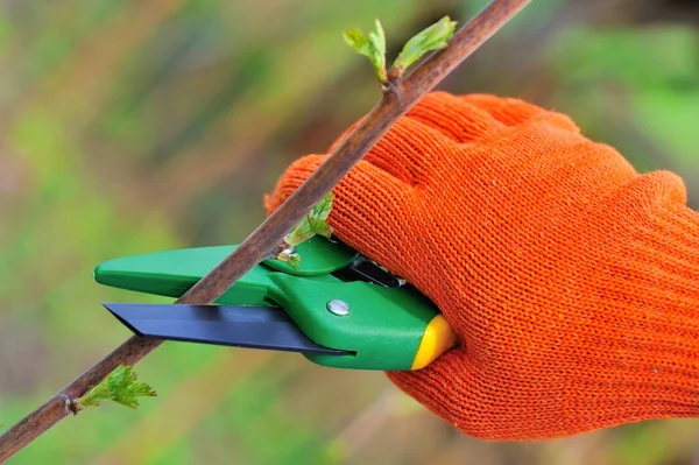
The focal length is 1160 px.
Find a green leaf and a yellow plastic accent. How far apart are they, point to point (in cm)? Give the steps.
Green leaf: pixel (118, 389), depth: about 37.2 cm
Yellow plastic accent: pixel (435, 342), depth: about 45.4 cm
Gap across the image: about 10.8 cm
Depth gap = 45.4 - 37.2 = 8.2 cm
Distance = sqrt(gap across the image^2 + depth gap^2) = sqrt(10.8^2 + 8.2^2) = 13.6 cm
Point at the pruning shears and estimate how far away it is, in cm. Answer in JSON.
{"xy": [287, 307], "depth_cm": 43.2}
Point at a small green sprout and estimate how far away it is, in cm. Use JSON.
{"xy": [408, 51], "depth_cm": 34.3}
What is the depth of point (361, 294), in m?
0.454
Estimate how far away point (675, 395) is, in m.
0.448
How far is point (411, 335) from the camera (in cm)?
44.6
